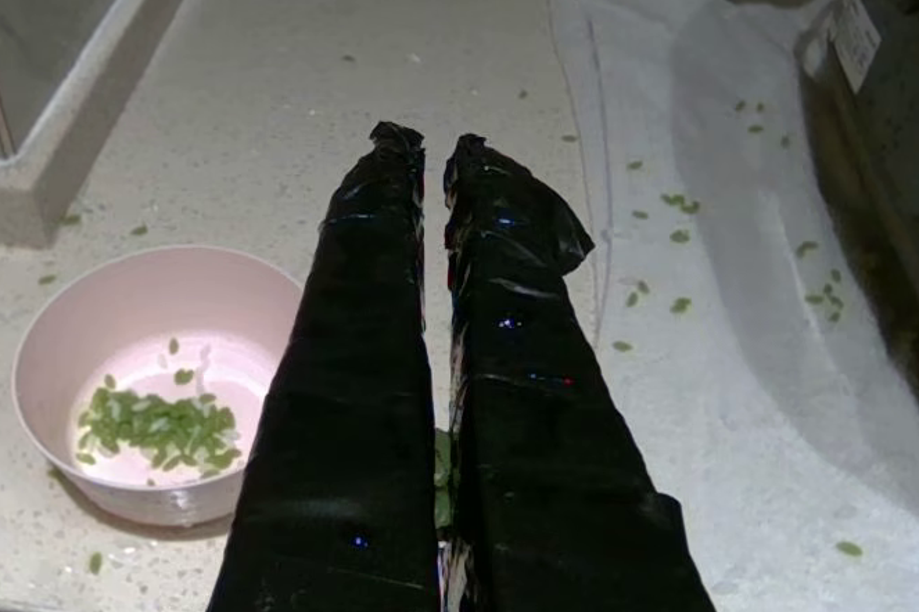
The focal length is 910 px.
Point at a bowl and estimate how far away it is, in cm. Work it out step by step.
Location: (179, 310)
Endpoints: (101, 507), (184, 246)
Size in pixels = √((184 − 101)² + (507 − 246)²) = 274 px
Actual size ≈ 11.3 cm
Depth = focal length × actual size ÷ size in pixels = 910 × 11.3 ÷ 274 = 37.5 cm
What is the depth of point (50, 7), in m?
0.454
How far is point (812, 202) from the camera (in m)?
0.473
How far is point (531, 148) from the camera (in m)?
0.514
